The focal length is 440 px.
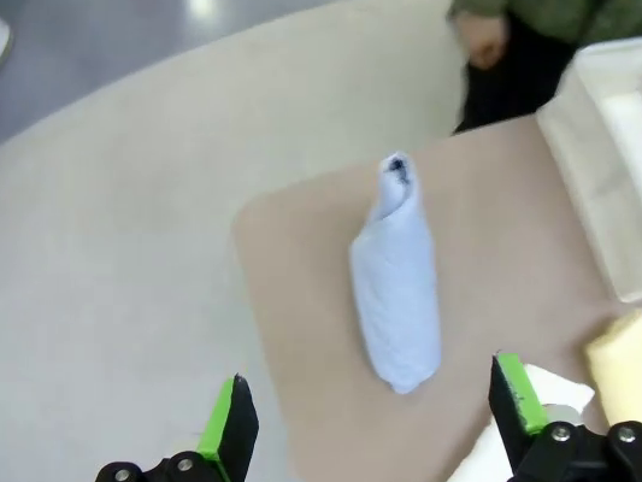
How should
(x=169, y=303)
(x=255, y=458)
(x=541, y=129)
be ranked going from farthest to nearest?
1. (x=169, y=303)
2. (x=255, y=458)
3. (x=541, y=129)

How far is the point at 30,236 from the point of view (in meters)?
1.593

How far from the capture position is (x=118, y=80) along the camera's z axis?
66.23 inches

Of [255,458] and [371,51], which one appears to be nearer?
[255,458]

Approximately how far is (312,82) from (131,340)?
1.148 metres

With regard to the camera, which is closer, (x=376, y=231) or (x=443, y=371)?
(x=376, y=231)

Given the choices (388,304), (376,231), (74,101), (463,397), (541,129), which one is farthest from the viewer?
(74,101)

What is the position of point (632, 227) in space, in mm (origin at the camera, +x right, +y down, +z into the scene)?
(327, -17, 376)

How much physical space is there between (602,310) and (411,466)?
0.997 feet

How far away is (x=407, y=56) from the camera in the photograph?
152.5 centimetres

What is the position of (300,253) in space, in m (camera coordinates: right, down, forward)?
(-0.025, 0.015, 0.524)

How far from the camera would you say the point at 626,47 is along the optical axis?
0.392 metres

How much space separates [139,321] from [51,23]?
1.741 m

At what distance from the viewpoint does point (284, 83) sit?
1561mm

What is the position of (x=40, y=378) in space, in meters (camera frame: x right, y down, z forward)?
(-1.151, 0.557, 1.468)

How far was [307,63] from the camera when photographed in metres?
1.569

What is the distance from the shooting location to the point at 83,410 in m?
1.420

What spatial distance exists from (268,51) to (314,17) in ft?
0.801

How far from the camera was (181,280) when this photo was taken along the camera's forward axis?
1.462 metres

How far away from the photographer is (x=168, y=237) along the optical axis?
1497 millimetres

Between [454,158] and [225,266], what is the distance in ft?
3.489

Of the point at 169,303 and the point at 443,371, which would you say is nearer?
the point at 443,371

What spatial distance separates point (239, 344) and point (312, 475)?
96.4 centimetres
